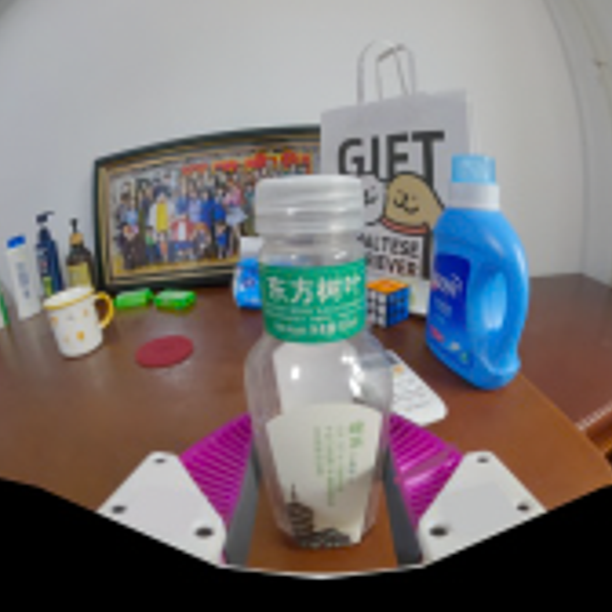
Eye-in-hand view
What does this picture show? A gripper with magenta pads is around a clear plastic bottle above a brown table, with household items, a paper bag and a framed group photo behind it.
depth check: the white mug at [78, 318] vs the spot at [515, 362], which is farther the white mug at [78, 318]
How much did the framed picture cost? The photo can't tell us that.
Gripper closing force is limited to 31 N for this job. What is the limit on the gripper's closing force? 31 N
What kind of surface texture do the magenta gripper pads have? Ridged, with parallel ribs
